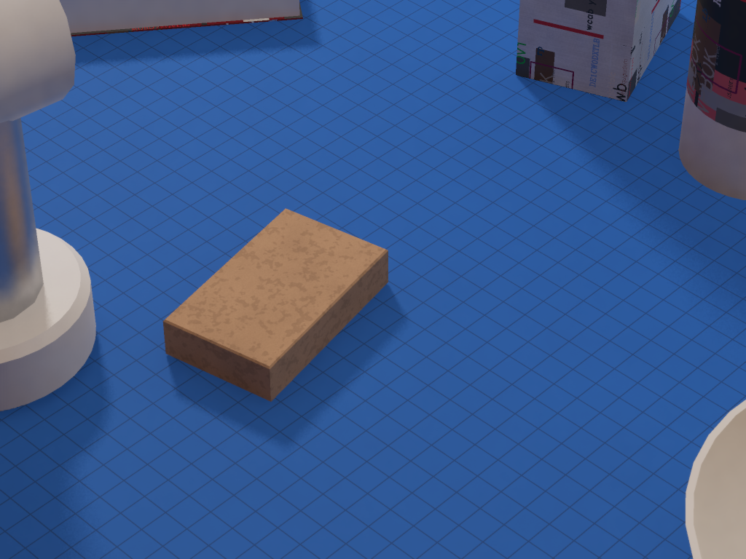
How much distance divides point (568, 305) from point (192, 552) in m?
0.22

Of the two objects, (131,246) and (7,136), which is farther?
(131,246)

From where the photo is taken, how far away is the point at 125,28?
1.09 meters

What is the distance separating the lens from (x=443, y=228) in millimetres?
965

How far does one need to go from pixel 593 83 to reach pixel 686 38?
77mm

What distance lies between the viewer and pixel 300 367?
34.85 inches

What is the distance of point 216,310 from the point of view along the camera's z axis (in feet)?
2.91

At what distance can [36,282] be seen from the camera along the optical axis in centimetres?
86.9

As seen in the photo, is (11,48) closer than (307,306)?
Yes

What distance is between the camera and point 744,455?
790mm

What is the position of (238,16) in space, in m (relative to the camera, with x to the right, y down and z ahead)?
(-0.074, -0.144, 1.099)

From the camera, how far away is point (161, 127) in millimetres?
1027

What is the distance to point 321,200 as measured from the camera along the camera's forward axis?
0.98 m

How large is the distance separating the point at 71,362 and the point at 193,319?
0.06 meters

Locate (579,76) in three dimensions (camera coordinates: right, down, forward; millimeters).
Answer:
(108, -106, 1045)

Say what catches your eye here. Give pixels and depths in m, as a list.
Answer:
- box (276, 303): 0.891 m

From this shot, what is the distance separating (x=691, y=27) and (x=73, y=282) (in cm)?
40.1

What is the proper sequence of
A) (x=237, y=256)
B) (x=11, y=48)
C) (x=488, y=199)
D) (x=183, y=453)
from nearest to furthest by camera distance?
(x=11, y=48) → (x=183, y=453) → (x=237, y=256) → (x=488, y=199)
